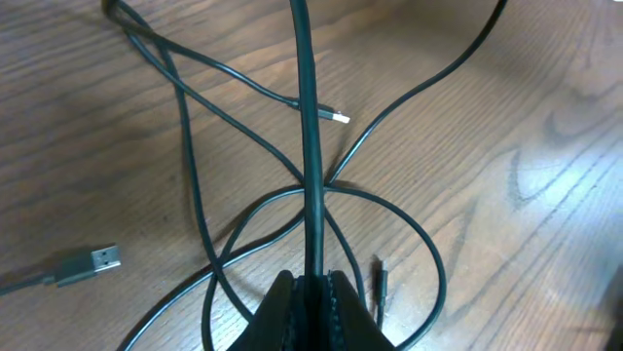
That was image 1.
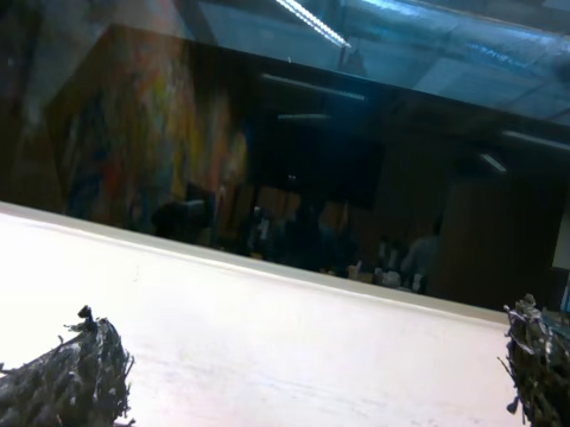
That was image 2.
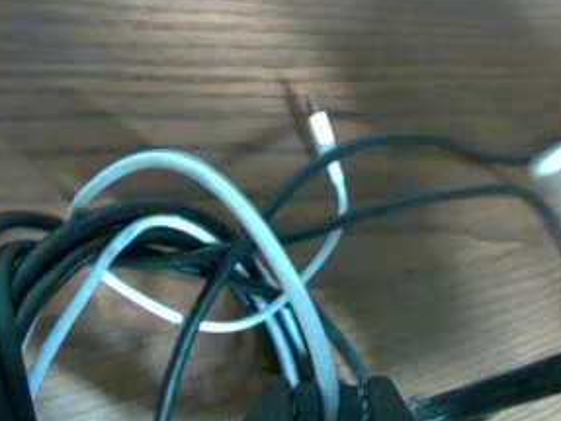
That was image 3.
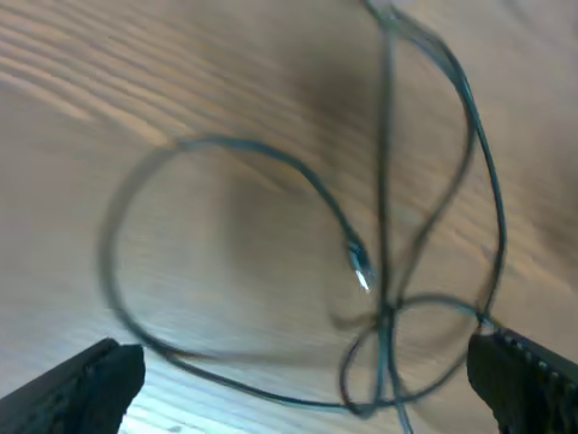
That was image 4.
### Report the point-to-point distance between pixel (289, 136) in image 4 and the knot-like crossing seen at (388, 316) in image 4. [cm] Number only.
14.9

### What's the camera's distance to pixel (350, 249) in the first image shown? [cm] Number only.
23.3

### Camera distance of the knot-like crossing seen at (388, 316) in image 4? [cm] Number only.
28.0

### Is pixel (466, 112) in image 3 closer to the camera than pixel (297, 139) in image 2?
Yes

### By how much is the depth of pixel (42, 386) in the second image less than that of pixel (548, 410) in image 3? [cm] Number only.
21.4

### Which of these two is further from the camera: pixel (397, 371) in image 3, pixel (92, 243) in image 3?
pixel (397, 371) in image 3

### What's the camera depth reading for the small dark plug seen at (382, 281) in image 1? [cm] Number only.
23.4

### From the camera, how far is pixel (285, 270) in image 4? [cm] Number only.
27.4

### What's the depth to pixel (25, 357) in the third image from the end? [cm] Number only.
81.1

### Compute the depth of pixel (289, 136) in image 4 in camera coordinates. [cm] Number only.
28.9

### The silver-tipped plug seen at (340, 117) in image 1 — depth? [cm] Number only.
25.4

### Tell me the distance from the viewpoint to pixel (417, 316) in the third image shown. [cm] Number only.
26.1

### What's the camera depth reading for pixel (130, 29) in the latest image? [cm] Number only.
28.3

